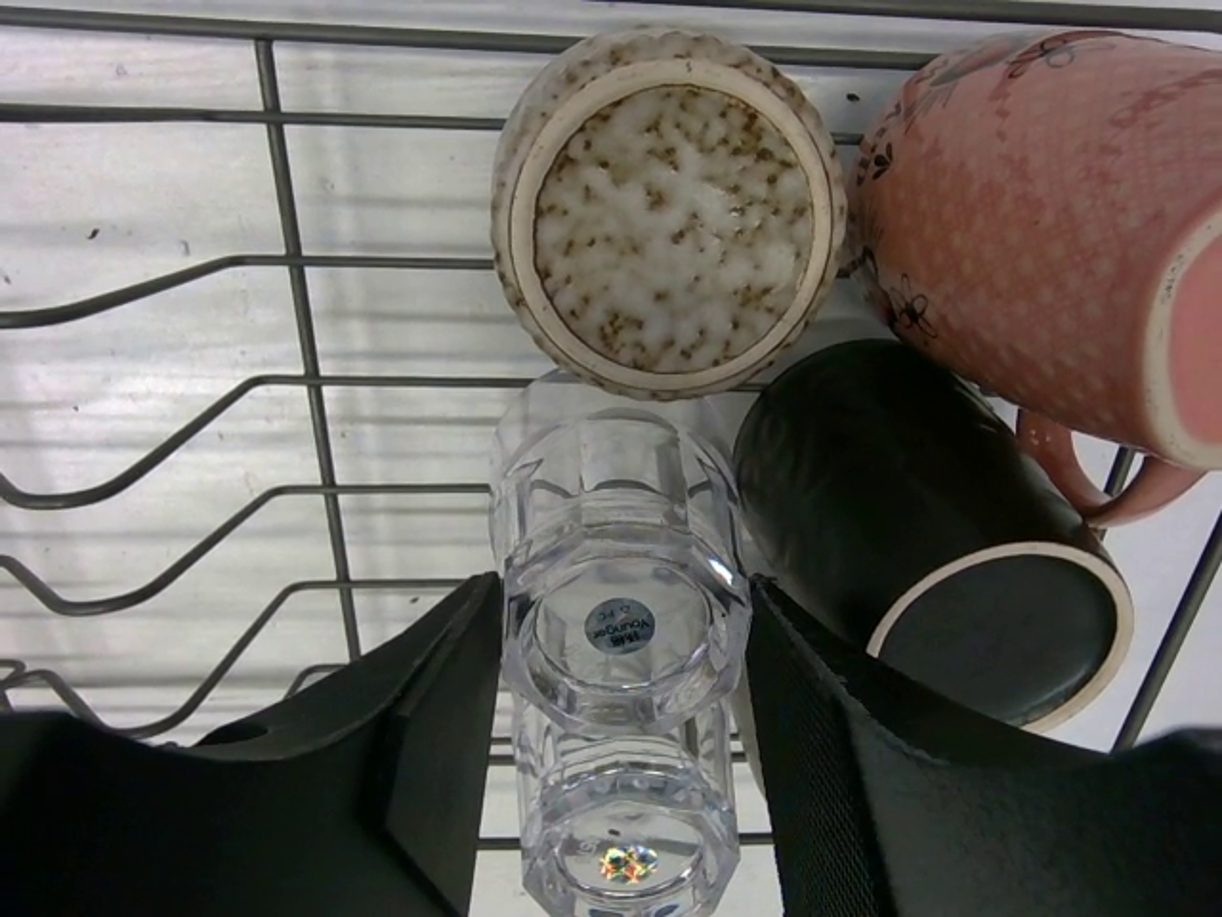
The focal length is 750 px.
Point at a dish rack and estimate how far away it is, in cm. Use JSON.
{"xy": [287, 411], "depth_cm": 21.4}
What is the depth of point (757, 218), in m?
0.136
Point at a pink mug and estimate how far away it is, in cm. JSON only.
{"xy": [1032, 211], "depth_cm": 11.5}
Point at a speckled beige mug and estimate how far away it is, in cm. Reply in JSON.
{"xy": [669, 211], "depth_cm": 13.5}
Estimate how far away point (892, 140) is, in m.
0.154
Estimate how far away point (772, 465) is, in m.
0.179
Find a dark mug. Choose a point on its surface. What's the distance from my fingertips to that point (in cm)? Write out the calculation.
Where the fingertips would meet: pixel (619, 561), depth ~ 14.9 cm
Dark mug: pixel (898, 497), depth ~ 14.1 cm
Forward = object depth - fingertip depth = 14.1 - 14.9 = -0.8 cm
Right of the fingertips ~ 5.3 cm
Down from the fingertips ~ -1.3 cm
Straight-line distance = sqrt(forward**2 + right**2 + down**2) = sqrt((-0.8)**2 + 5.3**2 + (-1.3)**2) = 5.5 cm
